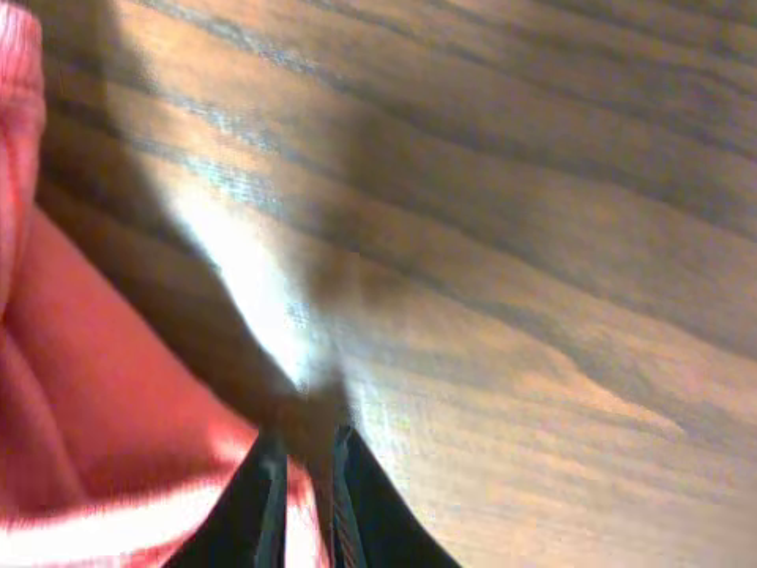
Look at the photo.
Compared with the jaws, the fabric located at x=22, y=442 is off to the left.
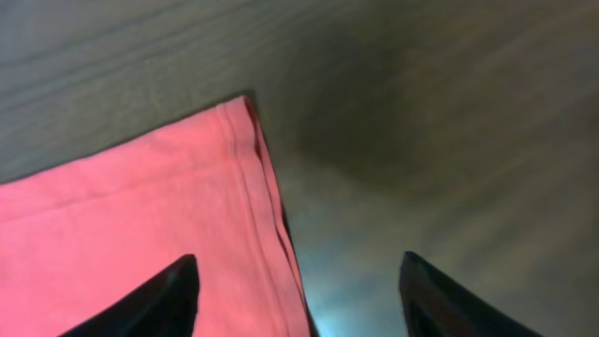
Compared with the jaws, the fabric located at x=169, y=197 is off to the left.
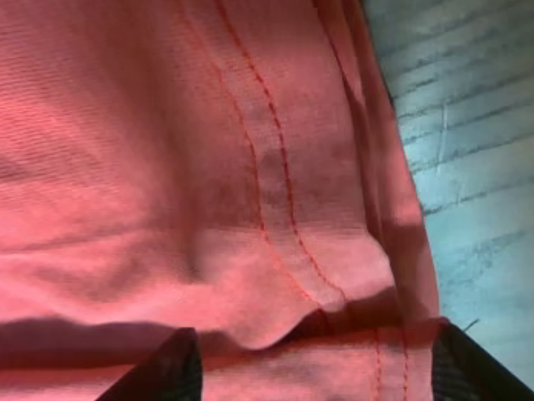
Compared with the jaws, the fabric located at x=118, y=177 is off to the left.
